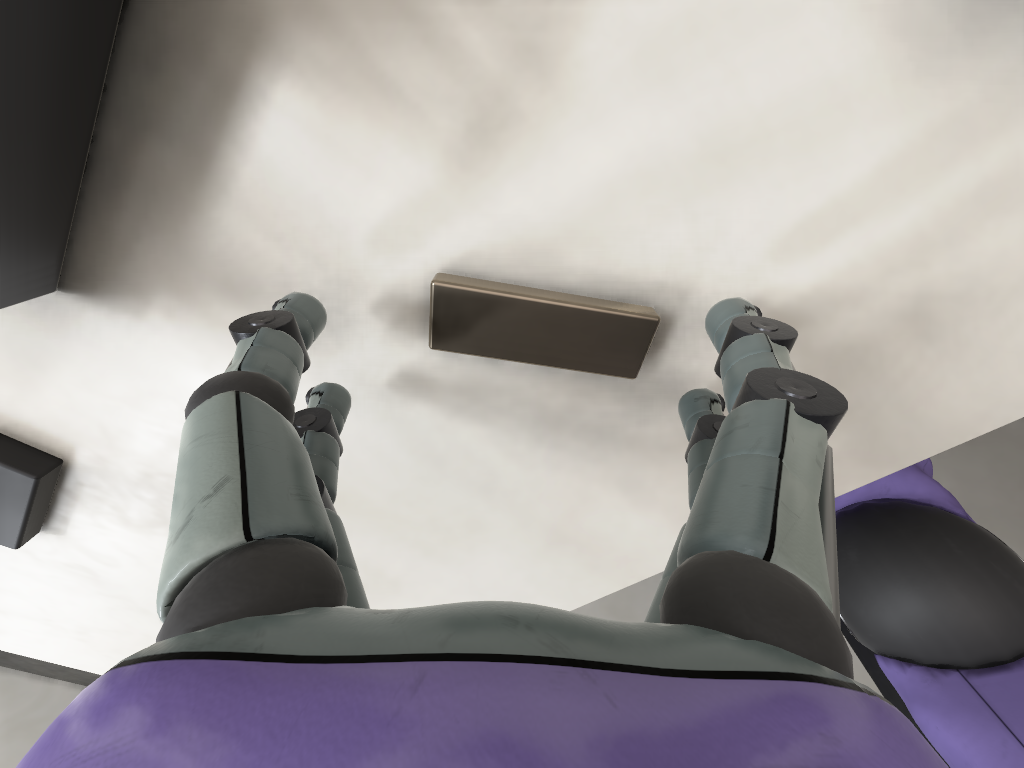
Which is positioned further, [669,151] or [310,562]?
[669,151]

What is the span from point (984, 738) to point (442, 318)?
352 millimetres

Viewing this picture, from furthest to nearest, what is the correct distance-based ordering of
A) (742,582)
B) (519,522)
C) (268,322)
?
(519,522) > (268,322) > (742,582)

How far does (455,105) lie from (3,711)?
183.99 inches

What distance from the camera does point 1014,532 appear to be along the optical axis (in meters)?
0.927

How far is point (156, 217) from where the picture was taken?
0.134 metres

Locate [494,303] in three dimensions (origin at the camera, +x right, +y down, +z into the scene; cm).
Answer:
(-0.7, -3.1, 13.6)

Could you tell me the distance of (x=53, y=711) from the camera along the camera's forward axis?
252.3 centimetres

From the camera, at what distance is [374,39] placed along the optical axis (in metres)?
0.105

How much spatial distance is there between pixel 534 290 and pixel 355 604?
0.372 ft

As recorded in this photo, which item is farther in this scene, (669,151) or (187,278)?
(187,278)

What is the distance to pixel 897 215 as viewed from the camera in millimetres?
127

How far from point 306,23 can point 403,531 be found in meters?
0.245

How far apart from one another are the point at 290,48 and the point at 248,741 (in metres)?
0.156

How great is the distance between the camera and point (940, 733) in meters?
0.204

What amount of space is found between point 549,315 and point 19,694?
466.6 centimetres

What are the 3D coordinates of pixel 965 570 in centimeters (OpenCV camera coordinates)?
(27.7, 11.4, 21.9)

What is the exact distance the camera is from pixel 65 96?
105 millimetres

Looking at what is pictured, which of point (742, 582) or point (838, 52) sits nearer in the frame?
point (742, 582)

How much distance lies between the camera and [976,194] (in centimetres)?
12.3

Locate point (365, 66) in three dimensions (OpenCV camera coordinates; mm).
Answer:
(-44, -96, 108)

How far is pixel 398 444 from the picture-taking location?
195 mm

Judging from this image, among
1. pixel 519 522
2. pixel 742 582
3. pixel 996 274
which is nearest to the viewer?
pixel 742 582
